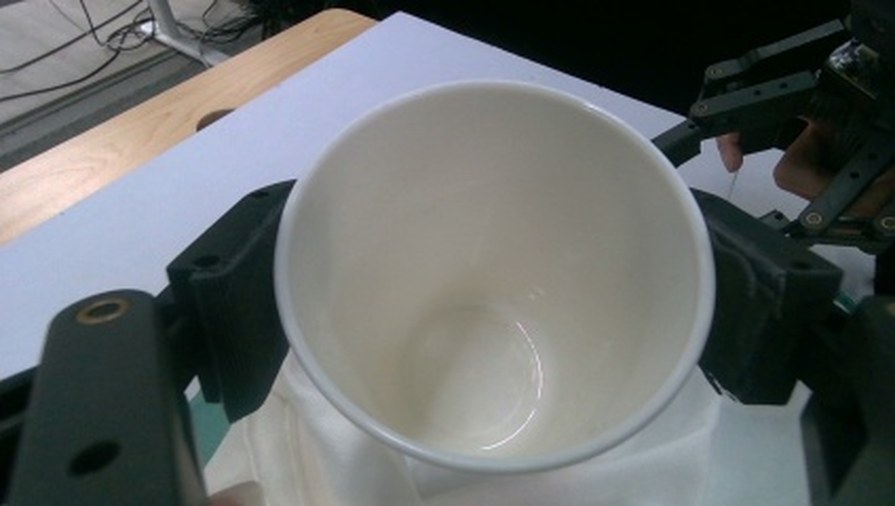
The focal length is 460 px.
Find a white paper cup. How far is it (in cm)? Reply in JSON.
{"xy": [497, 275], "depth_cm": 14.9}
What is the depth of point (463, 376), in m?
0.146
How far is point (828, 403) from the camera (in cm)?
6.9
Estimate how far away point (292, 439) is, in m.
0.203
